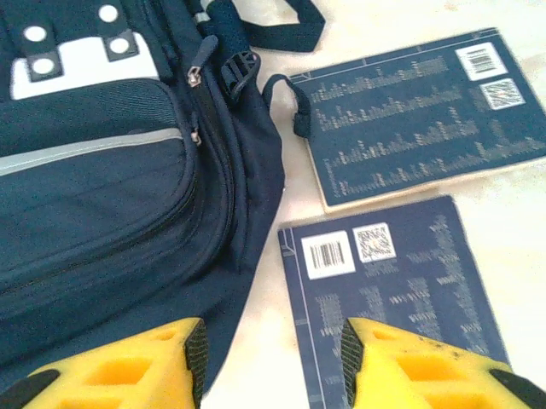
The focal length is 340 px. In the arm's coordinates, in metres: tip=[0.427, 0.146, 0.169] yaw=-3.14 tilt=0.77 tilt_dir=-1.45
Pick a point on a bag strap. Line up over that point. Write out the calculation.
Bag strap: pixel (299, 37)
Where the gripper would land: (297, 324)
Offset right in the picture ≈ 0.007 m
Offset up in the picture ≈ 0.249 m
Picture right, in the arm's axes = (cos(yaw), sin(yaw)) = (cos(-3.14), sin(-3.14)) = (-1.000, -0.002)
Picture up, in the arm's axes = (-sin(yaw), cos(yaw)) = (0.002, -1.000)
Move = offset right * picture right + offset up * picture up = 0.007 * (-1.000, -0.002) + 0.249 * (0.002, -1.000) = (-0.007, -0.249) m
Target = tip + move = (0.427, 0.146) + (-0.007, -0.249) = (0.420, -0.103) m
Length of the move = sqrt((-0.007)^2 + (-0.249)^2) = 0.249 m
Lined up before moving (within 0.02 m)? 0.249 >= 0.02, so no
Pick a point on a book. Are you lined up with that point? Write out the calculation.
Book: pixel (425, 115)
Where the gripper would land: (297, 324)
Offset right in the picture ≈ 0.106 m
Offset up in the picture ≈ 0.159 m
Picture right, in the arm's axes = (cos(yaw), sin(yaw)) = (cos(-3.14), sin(-3.14)) = (-1.000, -0.002)
Picture up, in the arm's axes = (-sin(yaw), cos(yaw)) = (0.002, -1.000)
Move = offset right * picture right + offset up * picture up = 0.106 * (-1.000, -0.002) + 0.159 * (0.002, -1.000) = (-0.106, -0.159) m
Target = tip + move = (0.427, 0.146) + (-0.106, -0.159) = (0.321, -0.013) m
Length of the move = sqrt((-0.106)^2 + (-0.159)^2) = 0.191 m
Lined up (within 0.02 m)? 0.191 >= 0.02, so no
